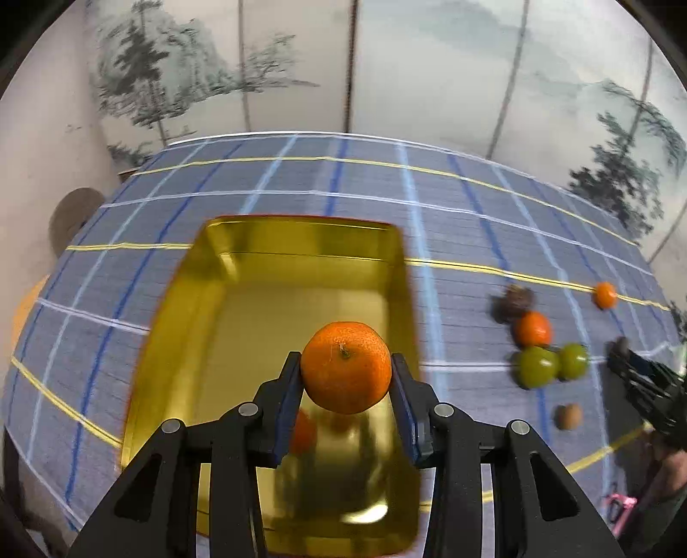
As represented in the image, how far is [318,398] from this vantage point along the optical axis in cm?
10.2

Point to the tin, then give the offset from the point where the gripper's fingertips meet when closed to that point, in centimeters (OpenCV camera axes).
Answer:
(258,308), offset (-7.2, -1.9, 8.4)

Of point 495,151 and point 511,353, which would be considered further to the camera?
point 495,151

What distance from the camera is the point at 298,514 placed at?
12.2 cm

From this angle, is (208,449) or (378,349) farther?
(378,349)

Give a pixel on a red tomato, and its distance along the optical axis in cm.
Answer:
(302, 432), 14.1 cm

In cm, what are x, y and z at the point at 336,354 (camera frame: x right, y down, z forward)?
(-0.3, 2.5, 10.1)

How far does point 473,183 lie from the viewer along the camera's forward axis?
15.08 inches

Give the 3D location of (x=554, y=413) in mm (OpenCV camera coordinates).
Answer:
(190, 111, 161)

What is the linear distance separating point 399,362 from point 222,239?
200mm

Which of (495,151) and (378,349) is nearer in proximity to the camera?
(378,349)

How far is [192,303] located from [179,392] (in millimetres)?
76

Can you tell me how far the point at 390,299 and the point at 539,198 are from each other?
1.402 feet

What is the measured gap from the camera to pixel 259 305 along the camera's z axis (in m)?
0.22

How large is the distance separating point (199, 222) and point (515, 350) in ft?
1.23

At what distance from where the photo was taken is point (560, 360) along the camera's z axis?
17.9cm

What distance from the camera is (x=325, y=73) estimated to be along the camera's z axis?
2.042 feet

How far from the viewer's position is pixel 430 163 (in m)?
0.41

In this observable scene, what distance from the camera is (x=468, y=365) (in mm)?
192

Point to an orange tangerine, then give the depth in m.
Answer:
(346, 361), 0.100 m
